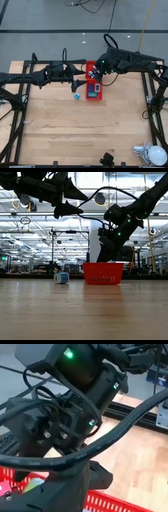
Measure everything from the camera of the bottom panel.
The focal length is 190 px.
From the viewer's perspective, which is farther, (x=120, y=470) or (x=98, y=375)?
(x=120, y=470)

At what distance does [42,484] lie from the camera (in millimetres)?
80

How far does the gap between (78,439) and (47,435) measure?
37mm

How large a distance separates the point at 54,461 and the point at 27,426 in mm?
133

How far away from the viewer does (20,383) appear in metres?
2.561

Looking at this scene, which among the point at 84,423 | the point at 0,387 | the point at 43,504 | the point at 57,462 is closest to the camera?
the point at 43,504

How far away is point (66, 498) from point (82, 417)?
16.0cm

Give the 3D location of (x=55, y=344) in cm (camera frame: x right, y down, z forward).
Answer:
(-2.5, -7.8, 19.0)

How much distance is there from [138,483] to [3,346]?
378.8 centimetres

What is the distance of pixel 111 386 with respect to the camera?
23.7 cm

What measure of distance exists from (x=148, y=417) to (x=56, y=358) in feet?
1.489

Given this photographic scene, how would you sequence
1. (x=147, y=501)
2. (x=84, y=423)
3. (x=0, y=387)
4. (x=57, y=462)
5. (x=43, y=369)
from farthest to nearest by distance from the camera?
(x=0, y=387)
(x=147, y=501)
(x=84, y=423)
(x=43, y=369)
(x=57, y=462)

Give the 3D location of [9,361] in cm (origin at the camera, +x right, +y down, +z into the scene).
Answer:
(-104.7, -96.6, 311.2)

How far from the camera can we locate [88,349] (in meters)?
0.215

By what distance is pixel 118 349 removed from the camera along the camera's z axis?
234 millimetres

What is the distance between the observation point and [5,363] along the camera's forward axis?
9.941 ft

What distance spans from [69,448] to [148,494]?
22.7cm

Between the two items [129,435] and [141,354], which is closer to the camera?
[141,354]

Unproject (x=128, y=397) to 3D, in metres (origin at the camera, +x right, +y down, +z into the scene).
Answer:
(0.163, -0.113, 0.702)

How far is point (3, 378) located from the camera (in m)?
2.638

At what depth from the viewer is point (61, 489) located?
0.075 metres

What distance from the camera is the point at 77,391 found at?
0.212 meters

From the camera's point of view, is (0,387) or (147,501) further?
(0,387)
